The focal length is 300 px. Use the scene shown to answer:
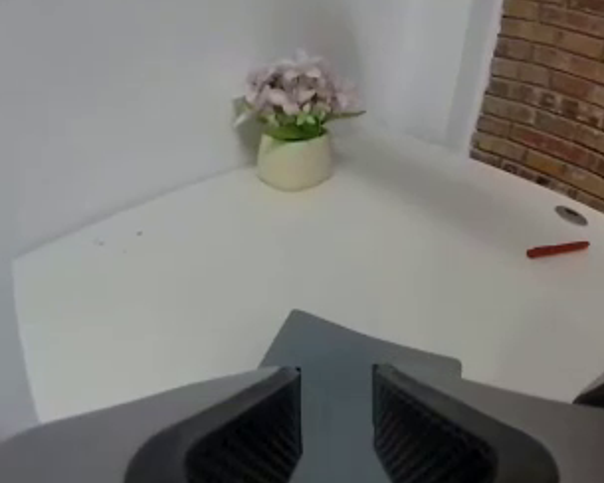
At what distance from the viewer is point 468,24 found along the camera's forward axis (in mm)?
572

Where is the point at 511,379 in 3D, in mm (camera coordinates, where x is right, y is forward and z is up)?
(187, 224, -131)

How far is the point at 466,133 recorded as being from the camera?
2.745ft

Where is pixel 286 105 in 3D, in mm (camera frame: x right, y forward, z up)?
(-26, 405, 194)

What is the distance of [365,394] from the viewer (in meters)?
0.224

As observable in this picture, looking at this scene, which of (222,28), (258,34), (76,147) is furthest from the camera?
(258,34)

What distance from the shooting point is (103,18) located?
0.282 meters

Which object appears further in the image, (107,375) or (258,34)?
(258,34)

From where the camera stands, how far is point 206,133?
0.462 metres

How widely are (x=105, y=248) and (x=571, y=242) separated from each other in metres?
0.665

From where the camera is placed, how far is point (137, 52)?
332 mm

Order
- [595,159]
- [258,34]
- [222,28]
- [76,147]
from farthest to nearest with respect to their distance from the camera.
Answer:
[595,159]
[258,34]
[222,28]
[76,147]

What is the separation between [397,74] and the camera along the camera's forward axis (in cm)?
72.3

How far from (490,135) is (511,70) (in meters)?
0.220

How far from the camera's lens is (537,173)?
0.755 metres

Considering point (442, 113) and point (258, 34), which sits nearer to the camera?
point (258, 34)

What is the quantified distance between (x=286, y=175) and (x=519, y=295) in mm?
363

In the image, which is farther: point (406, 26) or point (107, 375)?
point (406, 26)

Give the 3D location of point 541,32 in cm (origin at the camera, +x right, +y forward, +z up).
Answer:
(66.8, 56.7, 58.7)

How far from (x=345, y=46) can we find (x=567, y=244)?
0.572m

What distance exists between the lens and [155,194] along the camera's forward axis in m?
0.449

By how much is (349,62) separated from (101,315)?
643mm

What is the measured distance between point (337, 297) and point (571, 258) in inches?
14.38
